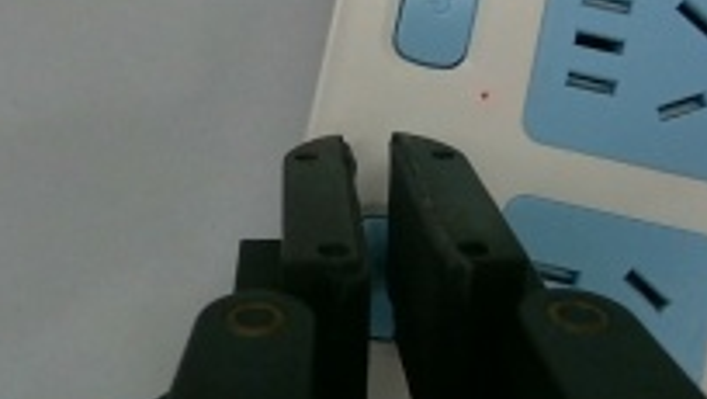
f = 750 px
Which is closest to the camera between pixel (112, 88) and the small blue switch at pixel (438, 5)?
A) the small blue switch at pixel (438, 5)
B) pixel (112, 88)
A
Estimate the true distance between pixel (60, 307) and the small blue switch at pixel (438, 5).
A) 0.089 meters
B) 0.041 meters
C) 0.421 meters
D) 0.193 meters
A
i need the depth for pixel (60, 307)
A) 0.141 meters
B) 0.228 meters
A
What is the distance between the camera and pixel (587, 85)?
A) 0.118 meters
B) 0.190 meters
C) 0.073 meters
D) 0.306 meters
A
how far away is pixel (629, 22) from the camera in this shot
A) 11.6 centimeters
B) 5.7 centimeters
A
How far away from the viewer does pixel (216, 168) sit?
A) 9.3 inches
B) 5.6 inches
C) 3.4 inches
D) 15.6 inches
B
